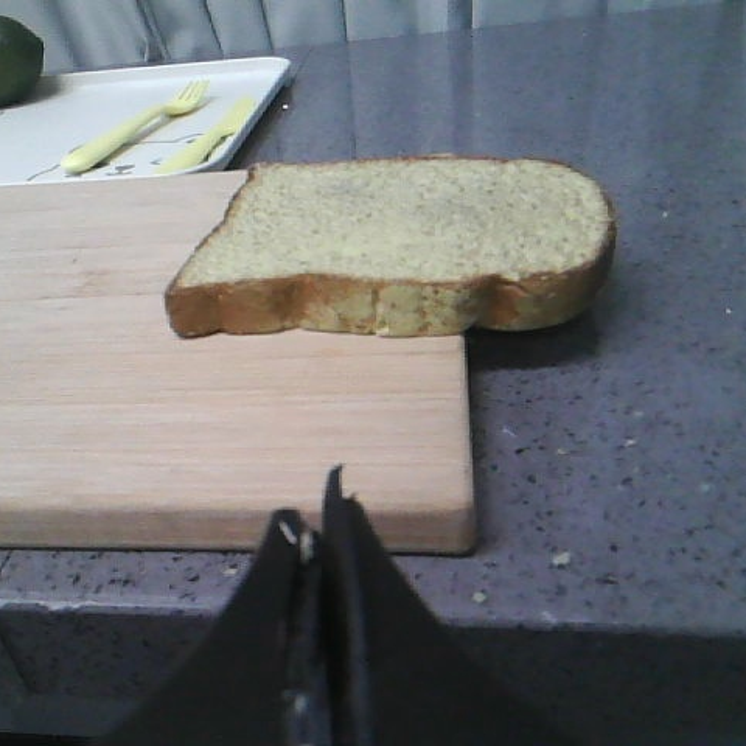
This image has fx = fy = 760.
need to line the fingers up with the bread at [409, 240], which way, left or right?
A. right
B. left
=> A
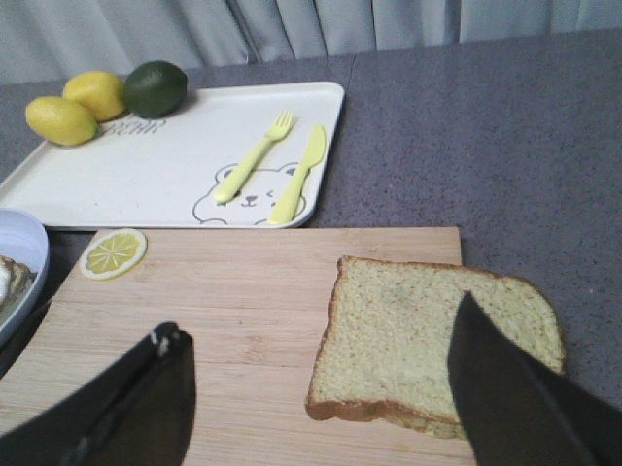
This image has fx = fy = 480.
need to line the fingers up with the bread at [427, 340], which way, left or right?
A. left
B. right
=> B
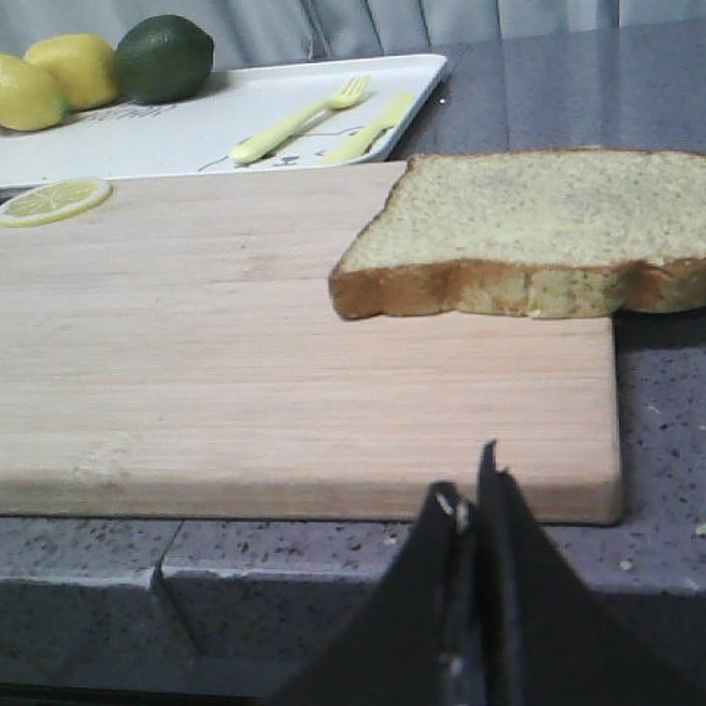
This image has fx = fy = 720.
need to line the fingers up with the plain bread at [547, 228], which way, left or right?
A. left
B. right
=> B
